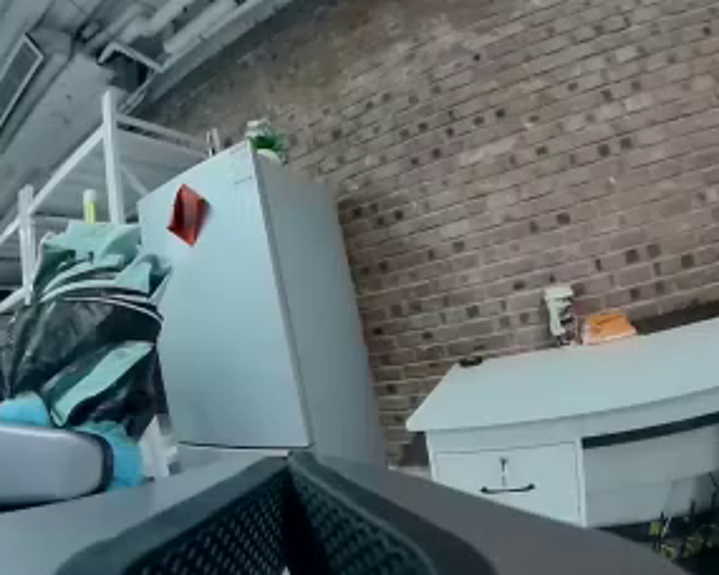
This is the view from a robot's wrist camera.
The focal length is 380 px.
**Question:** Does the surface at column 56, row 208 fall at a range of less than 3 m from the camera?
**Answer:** yes

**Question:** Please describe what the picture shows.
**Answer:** The picture shows a tilted view from behind dark gripper jaws of a room with a brick wall, a tall pale refrigerator bearing a red diamond-shaped item, a white desk with a drawer, white shelving, and a black and green bundle on the left.

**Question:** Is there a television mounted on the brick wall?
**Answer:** No, there is no television visible on the brick wall.

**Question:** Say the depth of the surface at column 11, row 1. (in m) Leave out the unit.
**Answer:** 1.16

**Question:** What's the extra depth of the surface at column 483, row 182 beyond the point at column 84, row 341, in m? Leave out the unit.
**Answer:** 1.17

